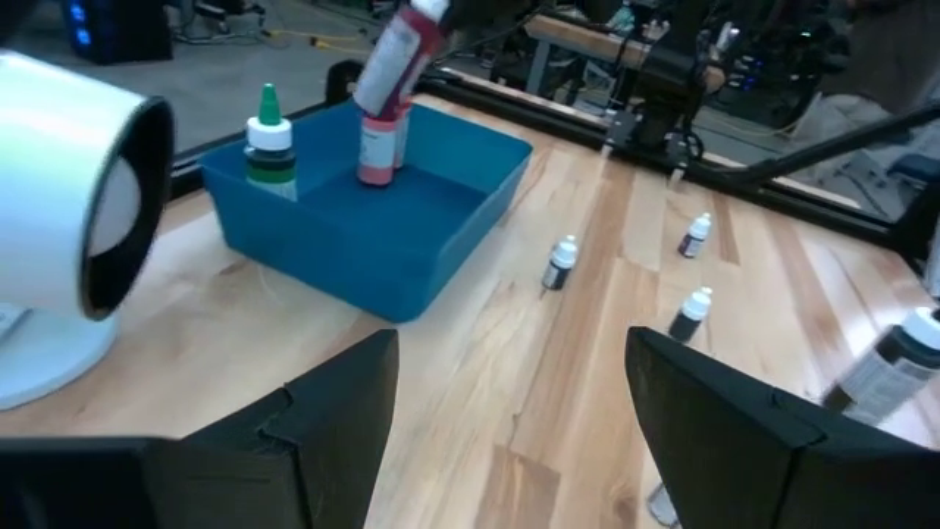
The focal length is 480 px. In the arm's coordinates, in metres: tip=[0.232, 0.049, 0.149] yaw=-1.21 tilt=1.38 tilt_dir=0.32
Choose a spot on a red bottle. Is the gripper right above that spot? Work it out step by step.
Red bottle: pixel (400, 59)
Spot straight below the gripper: below the image
Offset right in the image ≈ -0.068 m
Offset up in the image ≈ 0.284 m
Image right, in the arm's axes = (cos(yaw), sin(yaw)) = (cos(-1.21), sin(-1.21)) = (0.353, -0.936)
Image up, in the arm's axes = (-sin(yaw), cos(yaw)) = (0.936, 0.353)
Move = offset right * image right + offset up * image up = -0.068 * (0.353, -0.936) + 0.284 * (0.936, 0.353) = (0.242, 0.164) m
Target = tip + move = (0.232, 0.049) + (0.242, 0.164) = (0.474, 0.213) m
Length of the move = sqrt(0.242^2 + 0.164^2) = 0.292 m
Lined up (within 0.02 m)? 0.292 >= 0.02, so no
